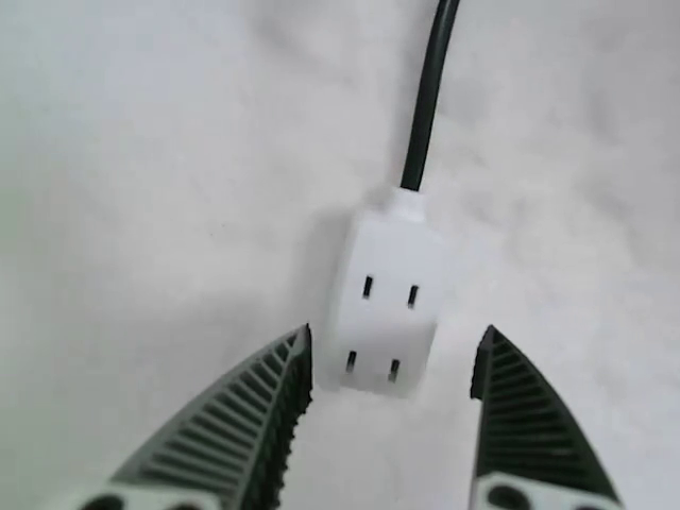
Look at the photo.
What does the white plug at (390, 289) measure across? Answer: ~1.2 inches
Work out how long the white plug at (390, 289) is. Answer: ~2.3 inches
distance from camera to the white plug at (390, 289)? Answer: ~5.3 inches
